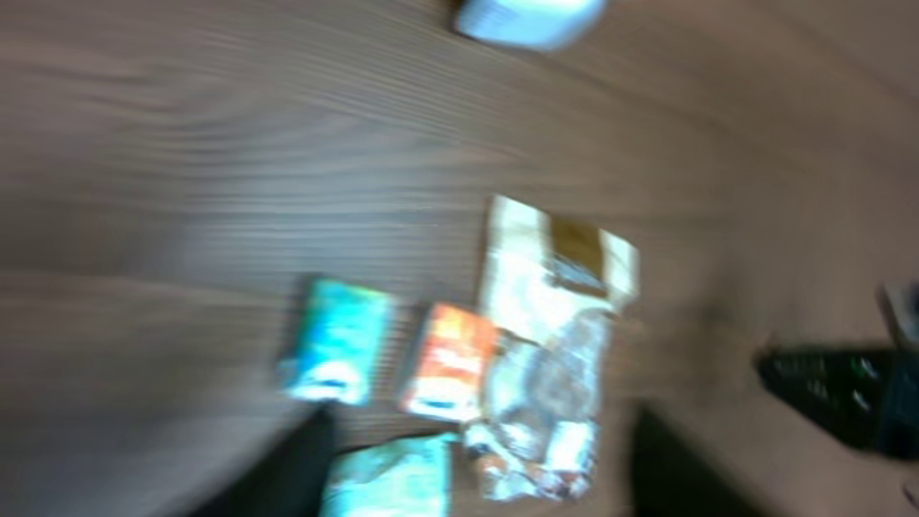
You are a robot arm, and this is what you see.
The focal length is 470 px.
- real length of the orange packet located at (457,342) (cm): 7.5
